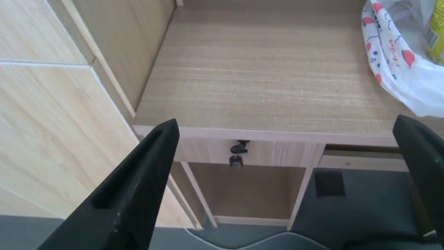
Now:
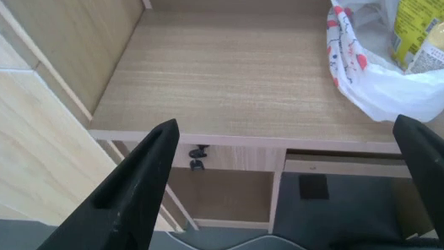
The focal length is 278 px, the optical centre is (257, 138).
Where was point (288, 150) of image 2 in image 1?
[327, 146]
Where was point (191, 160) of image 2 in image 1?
[231, 155]
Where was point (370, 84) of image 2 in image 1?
[418, 79]
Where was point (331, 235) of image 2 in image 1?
[349, 232]
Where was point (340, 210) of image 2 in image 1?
[357, 207]
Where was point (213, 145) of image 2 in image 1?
[253, 141]
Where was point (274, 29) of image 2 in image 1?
[307, 27]
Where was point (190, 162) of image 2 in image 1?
[229, 158]
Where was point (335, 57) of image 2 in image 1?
[376, 53]
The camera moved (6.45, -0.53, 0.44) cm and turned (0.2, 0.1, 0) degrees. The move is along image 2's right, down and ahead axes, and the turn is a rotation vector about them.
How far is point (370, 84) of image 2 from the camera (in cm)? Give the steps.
Same point in image 1: (418, 79)
Lens distortion: small
Corrected for the turn = (418, 79) rotated by (-0.2, -0.1, 0) degrees = (417, 80)
Disparity in x = 417 - 370 = 47 px
Pixels from centre = 417 - 257 = 160 px
Depth = (focal length * move right - pixels from centre * move ahead) / disparity = (278 * 6.45 - 160 * 0.44) / 47 = (1793.1 - 70.4) / 47 = 1722.7 / 47 = 36.7 cm
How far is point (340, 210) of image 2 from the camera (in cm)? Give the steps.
Same point in image 1: (357, 207)
Lens distortion: small
Corrected for the turn = (357, 207) rotated by (-0.2, -0.1, 0) degrees = (357, 208)
Disparity in x = 357 - 340 = 17 px
Pixels from centre = 357 - 257 = 100 px
Depth = (focal length * move right - pixels from centre * move ahead) / disparity = (278 * 6.45 - 100 * 0.44) / 17 = (1793.1 - 44) / 17 = 1749.1 / 17 = 102.9 cm
